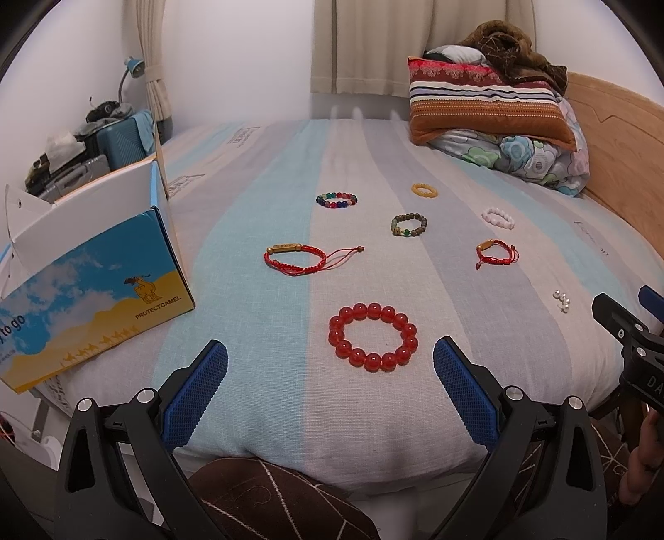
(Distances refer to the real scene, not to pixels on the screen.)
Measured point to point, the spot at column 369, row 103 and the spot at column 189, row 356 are 136.7cm apart.
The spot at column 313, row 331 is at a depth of 22.7cm.
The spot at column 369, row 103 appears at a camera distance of 110.9cm.
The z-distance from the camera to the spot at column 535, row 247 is 33.6cm.
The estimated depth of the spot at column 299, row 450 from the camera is 15.7cm.
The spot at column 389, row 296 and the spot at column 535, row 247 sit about 31.3cm from each other.
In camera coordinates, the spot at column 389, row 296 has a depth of 25.9cm.
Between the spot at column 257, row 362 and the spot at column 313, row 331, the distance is 5.8cm.
